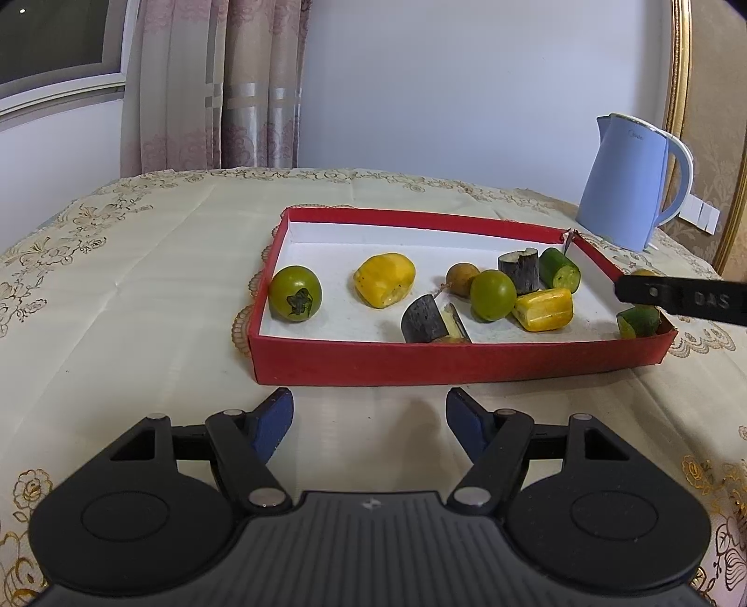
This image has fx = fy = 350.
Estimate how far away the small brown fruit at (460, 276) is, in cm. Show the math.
Real size ≈ 2.7 cm
Edges: (454, 293), (467, 262)
Size in pixels = √((467 - 454)² + (293 - 262)²) = 34 px
Depth = focal length · real size / size in pixels = 350 · 2.7 / 34 = 27.8 cm
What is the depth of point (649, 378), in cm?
20.8
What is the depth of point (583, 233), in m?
0.478
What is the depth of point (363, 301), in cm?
25.0
